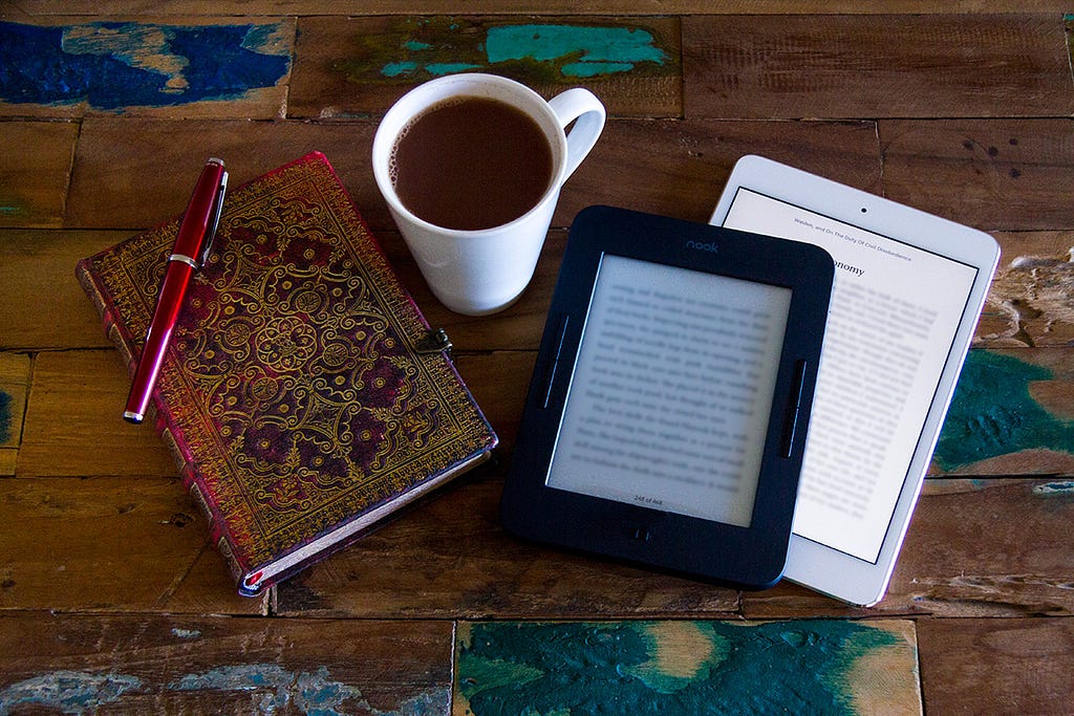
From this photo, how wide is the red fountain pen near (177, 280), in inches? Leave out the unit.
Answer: 0.5
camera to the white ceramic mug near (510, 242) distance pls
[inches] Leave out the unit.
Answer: 22.4
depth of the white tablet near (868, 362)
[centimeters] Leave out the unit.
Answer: 63.7
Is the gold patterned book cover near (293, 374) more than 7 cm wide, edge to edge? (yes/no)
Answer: yes
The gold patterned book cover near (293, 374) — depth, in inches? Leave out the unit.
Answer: 23.8
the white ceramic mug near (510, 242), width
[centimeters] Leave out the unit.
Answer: 8.7
